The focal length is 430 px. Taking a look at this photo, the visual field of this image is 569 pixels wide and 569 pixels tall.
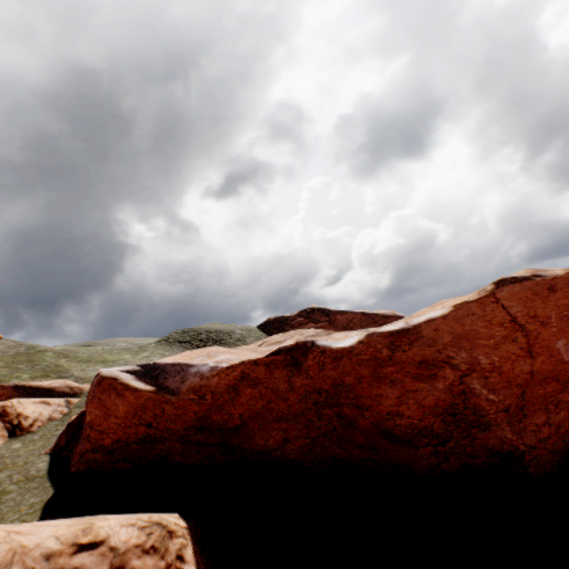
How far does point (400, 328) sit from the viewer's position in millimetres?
18448

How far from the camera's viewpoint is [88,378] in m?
43.3

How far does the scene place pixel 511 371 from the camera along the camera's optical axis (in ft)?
61.7

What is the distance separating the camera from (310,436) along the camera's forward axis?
20865mm

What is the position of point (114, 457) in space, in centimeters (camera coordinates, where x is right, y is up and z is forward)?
(-925, -955, 2183)

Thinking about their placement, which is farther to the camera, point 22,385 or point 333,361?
point 22,385

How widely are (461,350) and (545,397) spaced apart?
14.4 feet

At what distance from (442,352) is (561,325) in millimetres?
5247

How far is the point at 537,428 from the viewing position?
63.2 feet

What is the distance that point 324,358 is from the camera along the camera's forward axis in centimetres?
1928

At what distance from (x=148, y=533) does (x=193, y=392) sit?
791 cm

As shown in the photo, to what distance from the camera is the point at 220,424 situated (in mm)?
20586

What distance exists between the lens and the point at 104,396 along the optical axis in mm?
21010

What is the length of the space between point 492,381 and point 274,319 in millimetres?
53215

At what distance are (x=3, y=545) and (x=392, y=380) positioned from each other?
592 inches

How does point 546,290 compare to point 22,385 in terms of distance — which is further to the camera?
point 22,385

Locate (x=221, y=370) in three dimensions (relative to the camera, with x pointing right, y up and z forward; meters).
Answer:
(-3.01, -4.20, 19.93)

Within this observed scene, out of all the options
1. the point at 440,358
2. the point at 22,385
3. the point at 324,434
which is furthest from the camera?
the point at 22,385

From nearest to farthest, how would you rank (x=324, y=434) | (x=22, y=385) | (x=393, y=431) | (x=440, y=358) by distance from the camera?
(x=440, y=358) → (x=393, y=431) → (x=324, y=434) → (x=22, y=385)

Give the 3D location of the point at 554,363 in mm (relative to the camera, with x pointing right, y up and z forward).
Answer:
(10947, -3471, 19204)

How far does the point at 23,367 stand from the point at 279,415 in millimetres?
42195

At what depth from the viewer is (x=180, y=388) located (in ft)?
68.1

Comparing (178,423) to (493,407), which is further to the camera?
(178,423)
